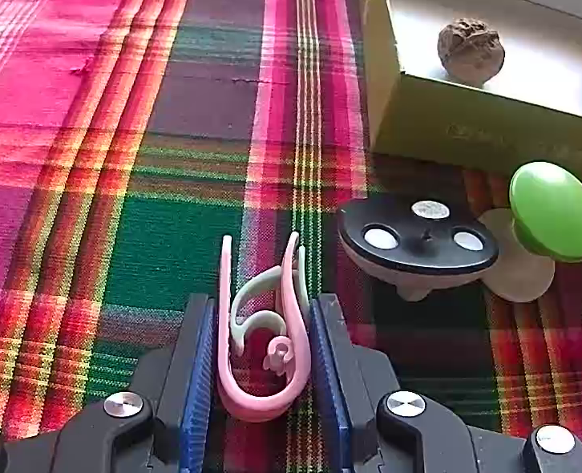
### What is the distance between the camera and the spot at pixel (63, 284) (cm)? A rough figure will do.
about 13 centimetres

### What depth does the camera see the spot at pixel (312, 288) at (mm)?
about 139 millimetres

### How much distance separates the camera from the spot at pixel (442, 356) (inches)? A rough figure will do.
about 5 inches

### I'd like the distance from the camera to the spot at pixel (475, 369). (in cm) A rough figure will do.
about 13 centimetres

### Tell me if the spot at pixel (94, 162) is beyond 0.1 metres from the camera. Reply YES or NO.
YES

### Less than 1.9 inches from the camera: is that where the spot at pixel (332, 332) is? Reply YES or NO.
NO

